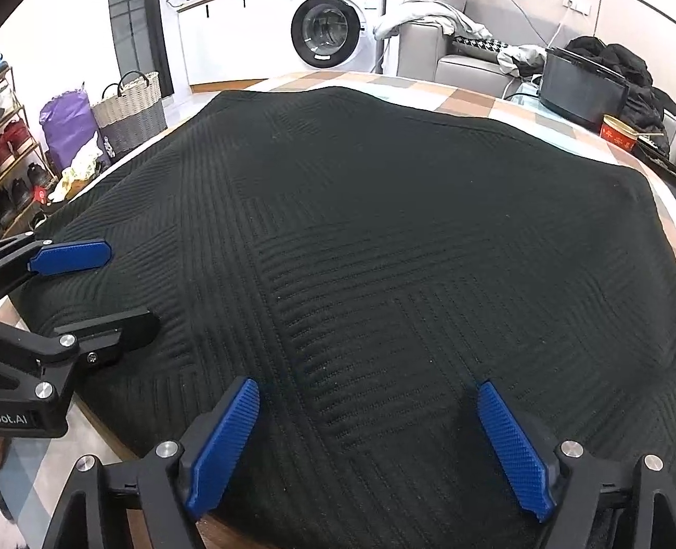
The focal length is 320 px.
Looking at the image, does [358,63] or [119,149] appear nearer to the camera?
[119,149]

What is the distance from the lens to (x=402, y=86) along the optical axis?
1.446ft

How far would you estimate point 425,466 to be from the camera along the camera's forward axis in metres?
0.092

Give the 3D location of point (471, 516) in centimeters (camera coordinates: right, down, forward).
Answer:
(4.3, 8.1, 7.7)

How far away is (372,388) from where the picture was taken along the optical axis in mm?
113

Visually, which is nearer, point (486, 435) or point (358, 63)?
point (486, 435)

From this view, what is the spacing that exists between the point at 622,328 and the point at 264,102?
0.398 meters

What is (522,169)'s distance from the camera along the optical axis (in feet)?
0.732

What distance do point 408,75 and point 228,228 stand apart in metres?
1.694

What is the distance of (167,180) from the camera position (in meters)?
0.236

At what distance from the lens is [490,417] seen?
0.091 meters

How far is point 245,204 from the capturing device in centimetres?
19.8

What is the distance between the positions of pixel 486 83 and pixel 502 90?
3.34 inches

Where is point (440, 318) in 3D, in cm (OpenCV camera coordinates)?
(4.5, 1.9, 13.5)

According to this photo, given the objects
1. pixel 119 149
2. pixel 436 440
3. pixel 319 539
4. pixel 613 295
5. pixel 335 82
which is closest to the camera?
pixel 319 539

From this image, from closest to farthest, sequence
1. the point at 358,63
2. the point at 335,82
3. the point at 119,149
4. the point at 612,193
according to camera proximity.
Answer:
1. the point at 612,193
2. the point at 335,82
3. the point at 119,149
4. the point at 358,63

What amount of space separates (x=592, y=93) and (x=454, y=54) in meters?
1.026

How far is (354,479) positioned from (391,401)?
0.032 meters

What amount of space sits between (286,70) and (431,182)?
8.007ft

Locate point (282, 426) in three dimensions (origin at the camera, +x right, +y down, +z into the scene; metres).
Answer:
(-0.021, 0.055, 0.106)

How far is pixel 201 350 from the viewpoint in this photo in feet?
0.418

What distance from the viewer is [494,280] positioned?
0.149 metres
